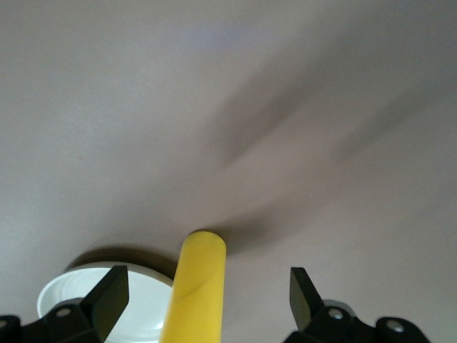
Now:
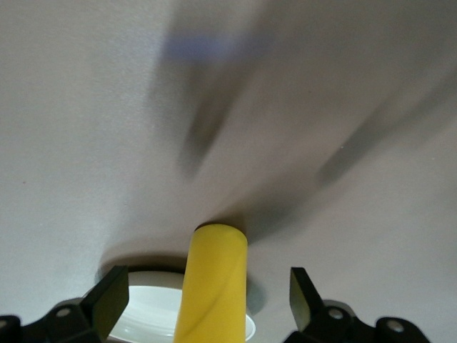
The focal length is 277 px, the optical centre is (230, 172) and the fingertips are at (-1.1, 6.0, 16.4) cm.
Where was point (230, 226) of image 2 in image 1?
[219, 237]
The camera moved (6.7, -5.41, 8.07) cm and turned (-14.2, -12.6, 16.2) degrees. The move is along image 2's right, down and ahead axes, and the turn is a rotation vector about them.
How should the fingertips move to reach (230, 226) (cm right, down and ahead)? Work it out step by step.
Match in image 1: (219, 237)
Lens distortion: small
With the camera's turn undone = (219, 237) rotated by (14.2, 12.6, -16.2) degrees = (288, 160)
Parallax in y = 160 − 226 = -66 px
Pixels from centre = 160 − 172 = -12 px
Depth = (focal length × move down − pixels from centre × move ahead) ÷ parallax = (277 × (-5.41) − (-12) × 8.07) ÷ (-66) = (-1498.57 − (-96.84)) ÷ (-66) = -1401.73 ÷ (-66) = 21.2 cm
Right of the camera = (x − centre x) × depth ÷ focal length = (230 − 230) × 21.2 ÷ 277 = 0.0 cm
Down from the camera = (y − centre y) × depth ÷ focal length = (226 − 172) × 21.2 ÷ 277 = 4.1 cm
Offset = (right, down, depth) − fingertips = (0.0, 4.1, 21.2) − (-1.1, 6.0, 16.4) = (1.1, -1.9, 4.8) cm
Between the fingers? no
